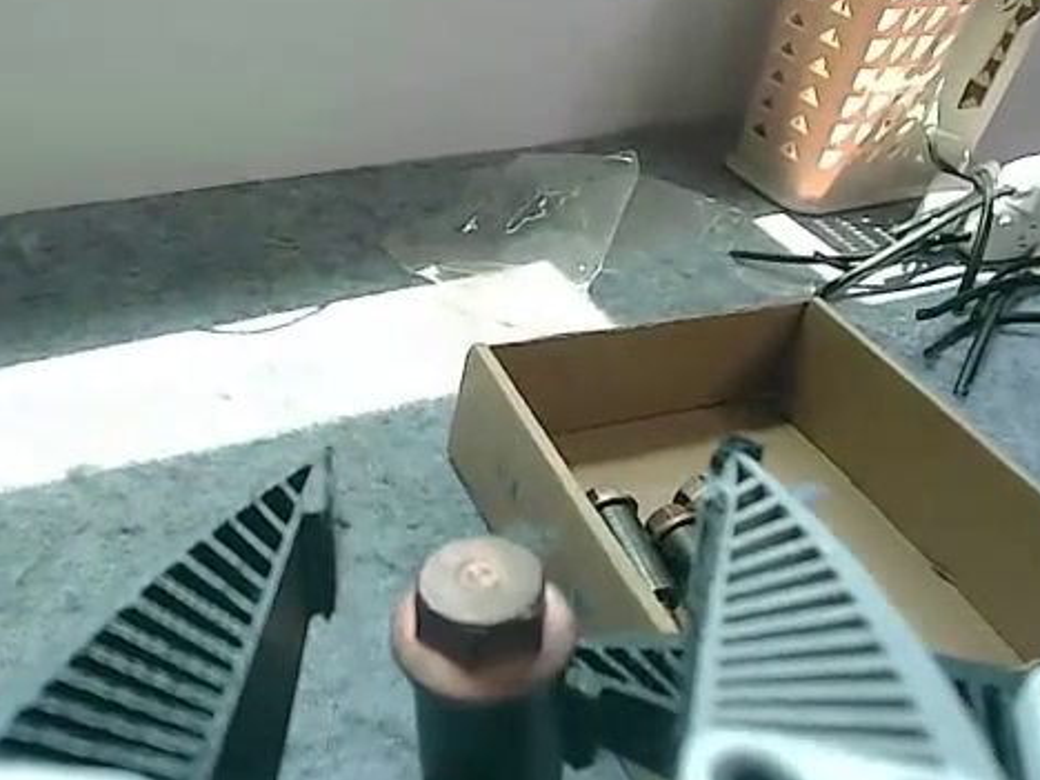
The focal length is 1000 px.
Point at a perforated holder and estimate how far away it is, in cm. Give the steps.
Position in the image: (878, 36)
Edge pixels: (776, 19), (939, 77)
Apparent size = sqrt((939 - 776)**2 + (77 - 19)**2) = 173 px
Real size ~ 9.2 cm
Distance from the camera = focal length * real size / apparent size = 1000 * 9.2 / 173 = 53.2 cm
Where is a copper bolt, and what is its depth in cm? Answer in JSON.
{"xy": [478, 605], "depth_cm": 10.7}
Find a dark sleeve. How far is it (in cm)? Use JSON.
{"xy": [490, 767], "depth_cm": 11.5}
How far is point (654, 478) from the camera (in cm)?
36.8
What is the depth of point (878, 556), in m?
0.351
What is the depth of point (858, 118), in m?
0.532
